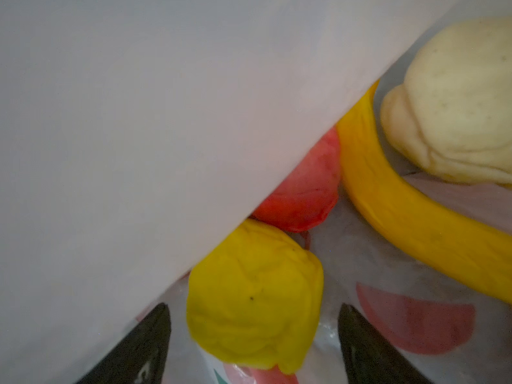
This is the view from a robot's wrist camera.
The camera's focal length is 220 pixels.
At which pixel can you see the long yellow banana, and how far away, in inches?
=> <429, 237>, 4.2 inches
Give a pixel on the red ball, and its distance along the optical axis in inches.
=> <305, 190>, 3.9 inches
